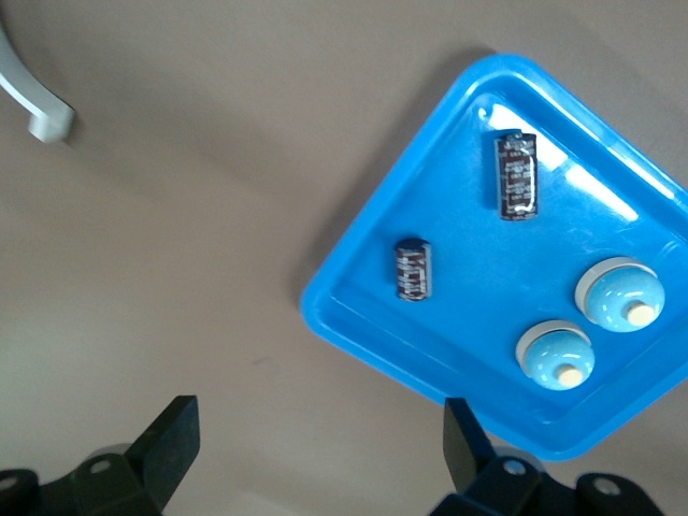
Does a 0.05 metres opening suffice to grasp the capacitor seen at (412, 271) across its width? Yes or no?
yes
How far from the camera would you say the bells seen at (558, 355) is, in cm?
36.1 centimetres
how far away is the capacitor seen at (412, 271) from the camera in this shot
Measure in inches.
13.2 inches
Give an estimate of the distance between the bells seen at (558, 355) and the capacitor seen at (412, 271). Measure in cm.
15.4 centimetres
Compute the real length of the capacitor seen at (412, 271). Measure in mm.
52 millimetres
